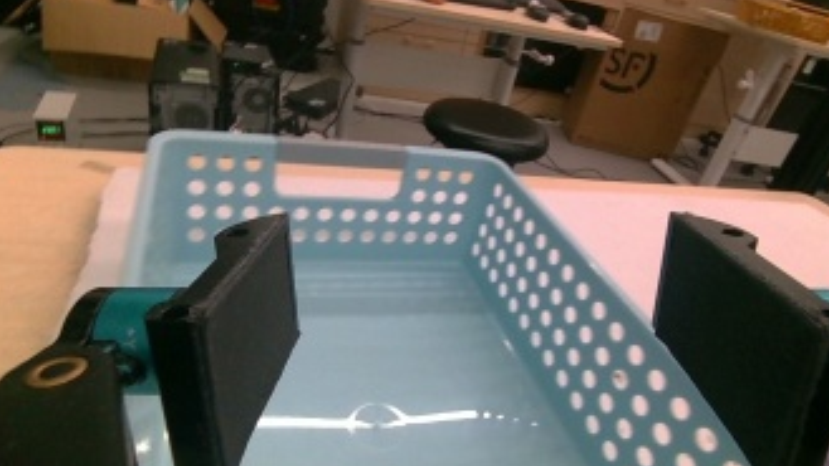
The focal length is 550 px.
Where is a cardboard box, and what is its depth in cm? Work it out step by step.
Location: (641, 81)
Opposite edges: (587, 56), (690, 108)
Size in pixels = √((690 − 587)² + (108 − 56)²) = 115 px
Real size ≈ 56.7 cm
Distance from the camera = focal length × real size ÷ size in pixels = 550 × 56.7 ÷ 115 = 271.2 cm
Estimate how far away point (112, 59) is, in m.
2.153
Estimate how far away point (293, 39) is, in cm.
267.7
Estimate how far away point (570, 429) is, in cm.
29.1
